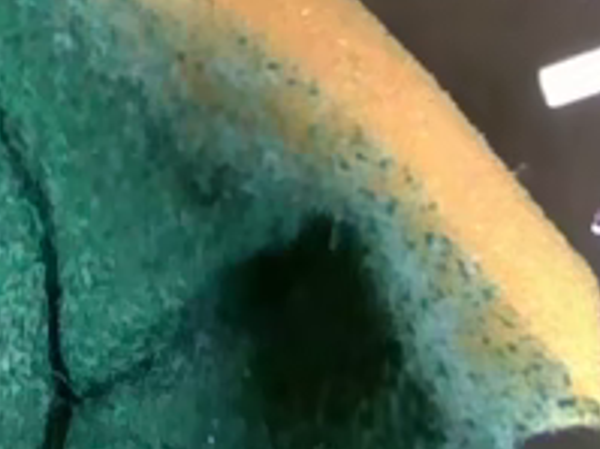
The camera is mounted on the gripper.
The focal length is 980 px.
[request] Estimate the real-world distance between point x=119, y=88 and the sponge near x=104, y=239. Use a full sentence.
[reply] The sponge near x=104, y=239 lies at a distance from point x=119, y=88 of about 1.1 centimetres.
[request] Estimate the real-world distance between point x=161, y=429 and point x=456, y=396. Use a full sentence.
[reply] Point x=456, y=396 lies at a distance from point x=161, y=429 of about 2.1 centimetres.
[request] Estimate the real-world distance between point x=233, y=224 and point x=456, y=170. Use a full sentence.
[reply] Point x=456, y=170 lies at a distance from point x=233, y=224 of about 1.8 centimetres.
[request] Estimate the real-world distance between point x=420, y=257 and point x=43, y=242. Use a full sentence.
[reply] Point x=43, y=242 lies at a distance from point x=420, y=257 of about 2.7 centimetres.
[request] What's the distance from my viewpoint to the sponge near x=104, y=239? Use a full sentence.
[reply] Along the camera's viewing axis, the sponge near x=104, y=239 is 7.3 centimetres out.
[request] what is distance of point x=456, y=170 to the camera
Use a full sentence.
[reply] From the lens, point x=456, y=170 is about 7.9 centimetres away.
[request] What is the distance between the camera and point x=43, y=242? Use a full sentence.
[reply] The distance between the lens and point x=43, y=242 is 7.2 centimetres.
